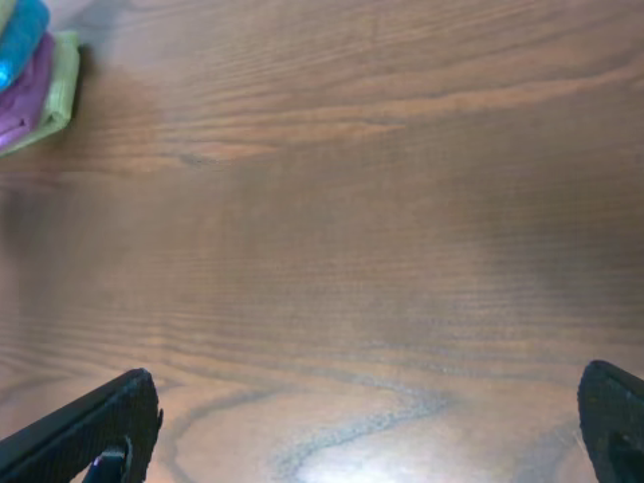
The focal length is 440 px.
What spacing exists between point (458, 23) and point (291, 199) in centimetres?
17.7

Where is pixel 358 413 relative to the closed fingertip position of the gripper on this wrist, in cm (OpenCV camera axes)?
(1.4, 6.6, 15.7)

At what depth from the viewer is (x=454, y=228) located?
0.26m

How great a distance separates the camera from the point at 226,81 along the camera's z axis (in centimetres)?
40.3

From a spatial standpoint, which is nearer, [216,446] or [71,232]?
[216,446]

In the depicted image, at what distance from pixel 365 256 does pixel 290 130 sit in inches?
5.06

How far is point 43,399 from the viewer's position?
37.5 centimetres

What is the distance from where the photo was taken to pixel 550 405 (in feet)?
0.68

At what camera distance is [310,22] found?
1.242 feet

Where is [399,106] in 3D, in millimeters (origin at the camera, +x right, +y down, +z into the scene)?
(56, -97, 308)

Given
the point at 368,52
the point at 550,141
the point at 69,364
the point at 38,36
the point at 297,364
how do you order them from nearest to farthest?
1. the point at 550,141
2. the point at 297,364
3. the point at 368,52
4. the point at 69,364
5. the point at 38,36

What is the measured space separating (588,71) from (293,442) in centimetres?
29.0

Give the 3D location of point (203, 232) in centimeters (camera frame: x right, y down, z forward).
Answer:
(-9.3, -0.7, 35.5)

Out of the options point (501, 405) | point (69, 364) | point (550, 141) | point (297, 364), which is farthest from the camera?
point (69, 364)

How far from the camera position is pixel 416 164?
28.7 cm

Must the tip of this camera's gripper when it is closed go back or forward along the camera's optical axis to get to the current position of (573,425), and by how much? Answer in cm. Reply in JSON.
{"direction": "forward", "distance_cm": 10.7}

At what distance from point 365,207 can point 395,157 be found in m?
0.04

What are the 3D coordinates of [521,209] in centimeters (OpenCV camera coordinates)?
(11.7, -1.9, 24.6)

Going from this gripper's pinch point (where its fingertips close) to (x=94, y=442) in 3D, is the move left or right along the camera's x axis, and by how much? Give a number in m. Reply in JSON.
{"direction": "left", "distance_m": 0.048}

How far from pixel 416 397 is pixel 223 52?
1.155 feet

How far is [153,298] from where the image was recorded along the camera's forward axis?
356mm

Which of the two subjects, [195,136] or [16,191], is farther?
[16,191]

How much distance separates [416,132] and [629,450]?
0.25m

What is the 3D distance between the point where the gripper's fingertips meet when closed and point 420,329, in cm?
16.6

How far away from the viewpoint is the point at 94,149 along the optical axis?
1.512 feet

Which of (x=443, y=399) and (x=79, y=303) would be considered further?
(x=79, y=303)

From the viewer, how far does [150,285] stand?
14.24 inches
